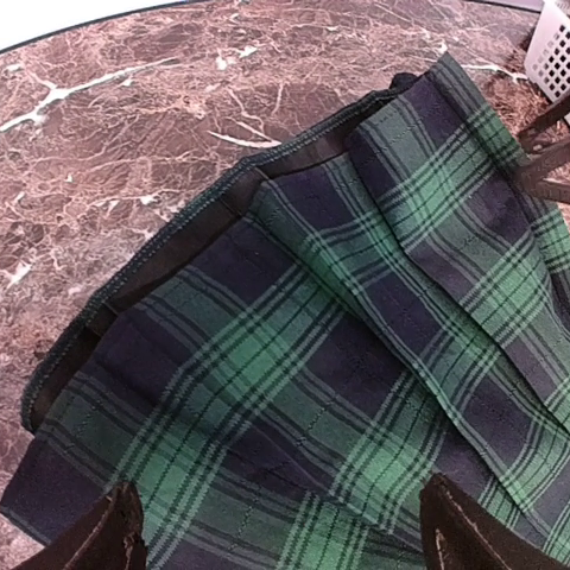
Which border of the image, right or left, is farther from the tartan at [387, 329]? Left.
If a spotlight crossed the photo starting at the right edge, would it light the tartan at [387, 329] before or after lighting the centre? Before.
